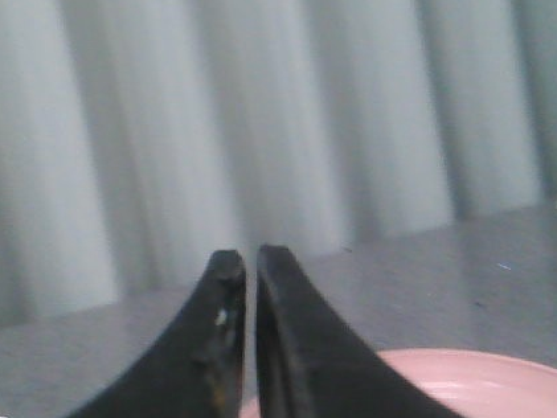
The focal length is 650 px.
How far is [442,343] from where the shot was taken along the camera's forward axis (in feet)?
1.638

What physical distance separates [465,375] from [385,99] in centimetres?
42.0

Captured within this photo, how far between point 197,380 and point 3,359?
0.566m

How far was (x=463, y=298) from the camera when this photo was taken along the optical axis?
0.582 m

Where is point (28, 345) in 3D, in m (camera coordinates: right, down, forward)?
(-0.226, 0.123, 0.599)

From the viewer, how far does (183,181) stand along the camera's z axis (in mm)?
710

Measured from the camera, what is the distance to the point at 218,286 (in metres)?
0.097

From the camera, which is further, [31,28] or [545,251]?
[545,251]

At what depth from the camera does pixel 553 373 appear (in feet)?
1.188

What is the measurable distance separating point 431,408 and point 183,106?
2.126ft

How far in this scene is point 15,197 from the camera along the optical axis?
2.151 feet

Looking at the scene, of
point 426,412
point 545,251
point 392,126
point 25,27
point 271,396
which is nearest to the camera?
point 426,412

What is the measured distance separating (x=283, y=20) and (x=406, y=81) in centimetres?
16.4

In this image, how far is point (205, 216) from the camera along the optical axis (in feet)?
2.385

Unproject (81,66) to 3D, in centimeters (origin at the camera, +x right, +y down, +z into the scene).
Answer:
(-20.2, -14.5, 64.9)

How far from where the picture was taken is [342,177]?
2.502ft

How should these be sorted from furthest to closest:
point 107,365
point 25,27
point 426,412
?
point 25,27 → point 107,365 → point 426,412

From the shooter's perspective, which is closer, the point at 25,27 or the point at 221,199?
the point at 25,27

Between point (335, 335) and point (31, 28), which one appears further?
point (31, 28)

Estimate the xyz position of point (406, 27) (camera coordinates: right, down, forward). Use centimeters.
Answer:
(14.7, -20.8, 73.7)

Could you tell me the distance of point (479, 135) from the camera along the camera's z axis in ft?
2.614

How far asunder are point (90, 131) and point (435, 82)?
1.306 feet

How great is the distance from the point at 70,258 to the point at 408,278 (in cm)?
34.5
